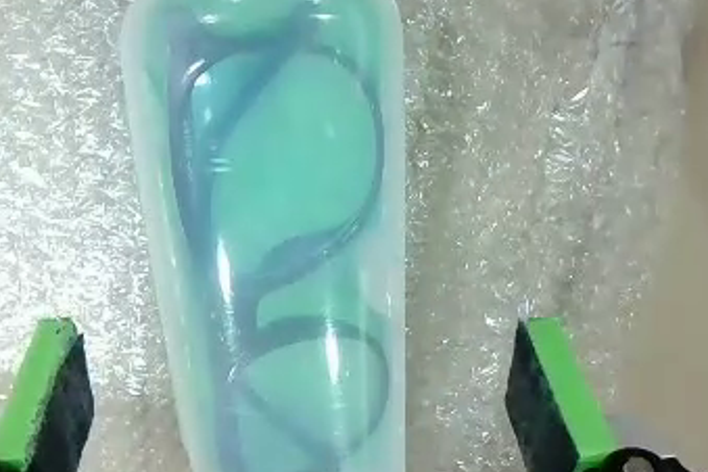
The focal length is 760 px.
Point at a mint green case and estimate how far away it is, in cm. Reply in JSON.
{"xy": [260, 55], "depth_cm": 16.4}
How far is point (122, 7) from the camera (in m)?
0.17
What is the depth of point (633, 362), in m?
0.18
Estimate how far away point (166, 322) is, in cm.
19.0
